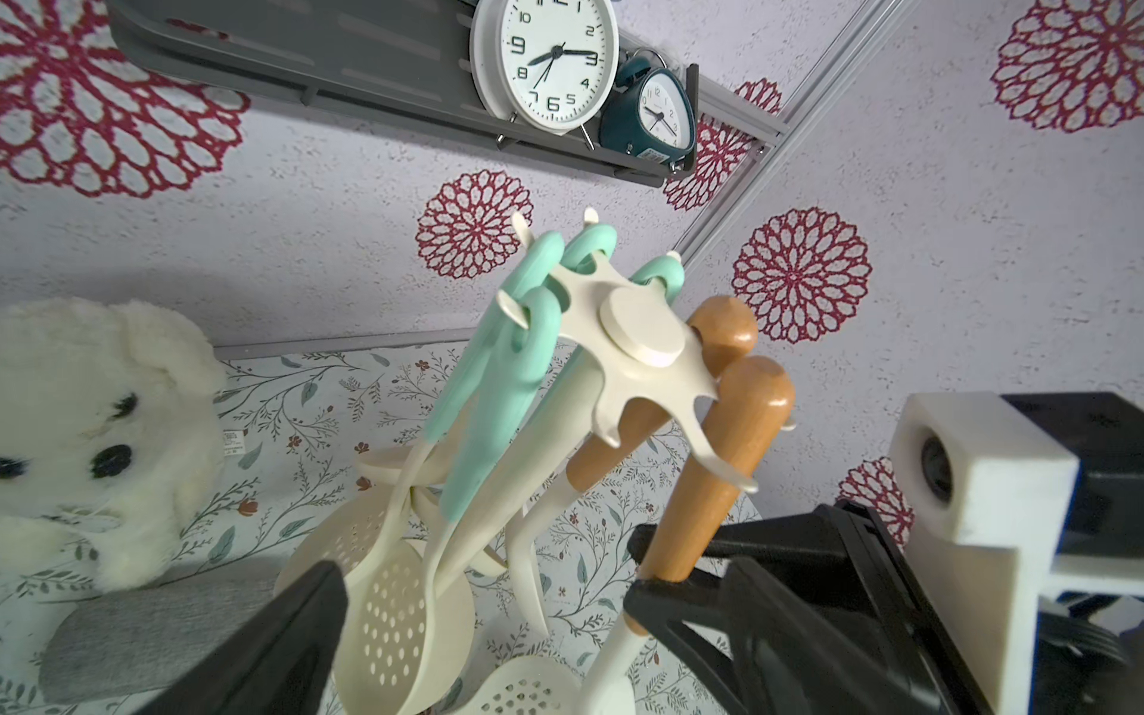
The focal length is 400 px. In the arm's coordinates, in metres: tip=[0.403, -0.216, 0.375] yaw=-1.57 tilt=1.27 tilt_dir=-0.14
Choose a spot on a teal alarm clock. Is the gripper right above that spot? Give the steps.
Teal alarm clock: pixel (649, 117)
Spot straight below the gripper: (392, 691)
Gap right in the picture ~ 0.107 m
Gap up in the picture ~ 0.402 m
Picture right, in the arm's axes = (cos(yaw), sin(yaw)) = (cos(-1.57), sin(-1.57)) = (0.001, -1.000)
Picture up, in the arm's axes = (-sin(yaw), cos(yaw)) = (1.000, 0.001)
Move = gap right * picture right + gap up * picture up = 0.107 * (0.001, -1.000) + 0.402 * (1.000, 0.001) = (0.402, -0.107) m
Goal = tip + move = (0.403, -0.216) + (0.402, -0.107) = (0.805, -0.323) m
Distance to move = sqrt(0.402**2 + (-0.107)**2) = 0.416 m
Lined up (within 0.02 m)? 0.416 >= 0.02, so no
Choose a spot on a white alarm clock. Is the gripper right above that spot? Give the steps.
White alarm clock: pixel (542, 46)
Spot straight below the gripper: (392, 691)
Gap right in the picture ~ -0.017 m, ignoring height (the point only appears right of the landing spot because of the viewpoint)
Gap up in the picture ~ 0.324 m
Picture right, in the arm's axes = (cos(yaw), sin(yaw)) = (cos(-1.57), sin(-1.57)) = (0.001, -1.000)
Picture up, in the arm's axes = (-sin(yaw), cos(yaw)) = (1.000, 0.001)
Move = gap right * picture right + gap up * picture up = -0.017 * (0.001, -1.000) + 0.324 * (1.000, 0.001) = (0.324, 0.017) m
Goal = tip + move = (0.403, -0.216) + (0.324, 0.017) = (0.727, -0.199) m
Distance to move = sqrt(0.324**2 + 0.017**2) = 0.324 m
Lined up (within 0.02 m)? 0.324 >= 0.02, so no
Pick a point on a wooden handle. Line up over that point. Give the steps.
Wooden handle: pixel (724, 323)
Spot straight below the gripper: (392, 691)
Gap right in the picture ~ 0.047 m
Gap up in the picture ~ 0.067 m
Picture right, in the arm's axes = (cos(yaw), sin(yaw)) = (cos(-1.57), sin(-1.57)) = (0.001, -1.000)
Picture up, in the arm's axes = (-sin(yaw), cos(yaw)) = (1.000, 0.001)
Move = gap right * picture right + gap up * picture up = 0.047 * (0.001, -1.000) + 0.067 * (1.000, 0.001) = (0.067, -0.047) m
Goal = tip + move = (0.403, -0.216) + (0.067, -0.047) = (0.470, -0.263) m
Distance to move = sqrt(0.067**2 + (-0.047)**2) = 0.082 m
Lined up already (within 0.02 m)? 0.082 >= 0.02, so no
